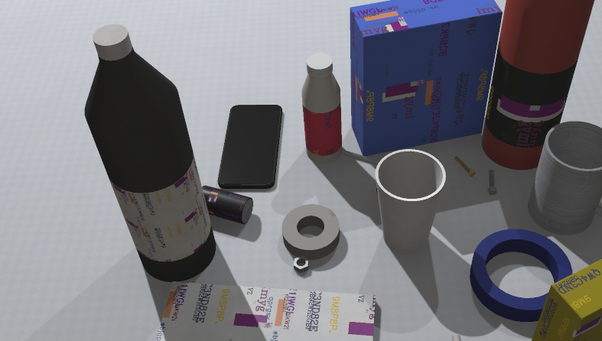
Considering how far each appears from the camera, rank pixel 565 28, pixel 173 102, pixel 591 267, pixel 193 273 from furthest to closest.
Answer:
pixel 193 273 > pixel 565 28 > pixel 173 102 > pixel 591 267

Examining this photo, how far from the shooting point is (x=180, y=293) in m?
0.790

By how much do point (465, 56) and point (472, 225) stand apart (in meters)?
0.196

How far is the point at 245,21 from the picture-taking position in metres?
1.140

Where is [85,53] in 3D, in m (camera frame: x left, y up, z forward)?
(0.331, 0.179, 1.108)

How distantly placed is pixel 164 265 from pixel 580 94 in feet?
1.966

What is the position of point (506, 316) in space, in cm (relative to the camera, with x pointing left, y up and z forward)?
(-21.6, -15.4, 75.5)

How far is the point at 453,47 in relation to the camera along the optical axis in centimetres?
82.4

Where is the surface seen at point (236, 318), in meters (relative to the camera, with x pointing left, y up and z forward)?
(0.068, -0.157, 0.764)

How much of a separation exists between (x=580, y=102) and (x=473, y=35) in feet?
0.806

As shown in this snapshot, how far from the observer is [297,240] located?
32.27 inches

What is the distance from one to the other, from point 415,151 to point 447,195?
120mm

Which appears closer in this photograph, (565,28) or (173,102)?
(173,102)

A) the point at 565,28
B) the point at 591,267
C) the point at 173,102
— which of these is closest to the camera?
the point at 591,267

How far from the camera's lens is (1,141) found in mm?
989

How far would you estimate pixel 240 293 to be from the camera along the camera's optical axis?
785mm

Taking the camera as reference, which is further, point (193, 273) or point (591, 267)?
point (193, 273)

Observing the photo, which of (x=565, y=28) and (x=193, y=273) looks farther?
(x=193, y=273)

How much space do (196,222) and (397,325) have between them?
0.783 ft

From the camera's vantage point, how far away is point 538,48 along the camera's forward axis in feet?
2.490

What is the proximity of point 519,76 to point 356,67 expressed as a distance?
185 mm

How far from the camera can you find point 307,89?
84.6 cm

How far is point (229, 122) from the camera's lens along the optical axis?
0.973 m
